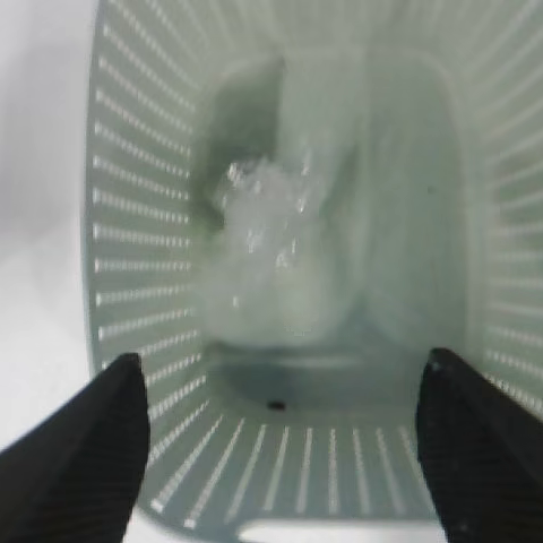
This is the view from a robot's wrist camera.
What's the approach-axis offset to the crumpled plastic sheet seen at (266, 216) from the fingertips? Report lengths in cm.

14 cm

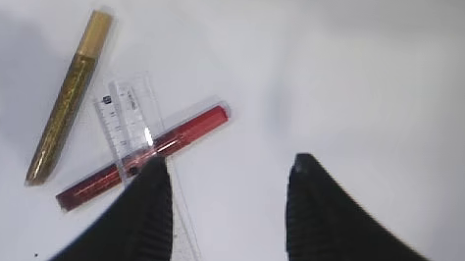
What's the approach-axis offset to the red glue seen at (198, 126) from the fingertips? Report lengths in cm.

17 cm

